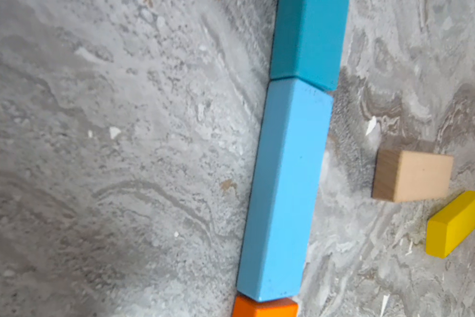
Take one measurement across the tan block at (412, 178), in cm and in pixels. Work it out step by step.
Physical size ≈ 2.9 cm
Endpoints: (410, 200), (415, 152)
Size in the image = √((415 - 410)² + (200 - 152)²) = 48 px
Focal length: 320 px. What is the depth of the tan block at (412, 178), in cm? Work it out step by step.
Distance = focal length × physical size / size in the image = 320 × 2.9 / 48 = 19.3 cm
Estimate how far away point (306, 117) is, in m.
0.133
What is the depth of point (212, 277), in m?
0.135
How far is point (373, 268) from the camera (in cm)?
22.2
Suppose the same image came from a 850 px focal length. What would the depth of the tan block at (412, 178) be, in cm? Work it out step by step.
Distance = focal length × physical size / size in the image = 850 × 2.9 / 48 = 51.4 cm
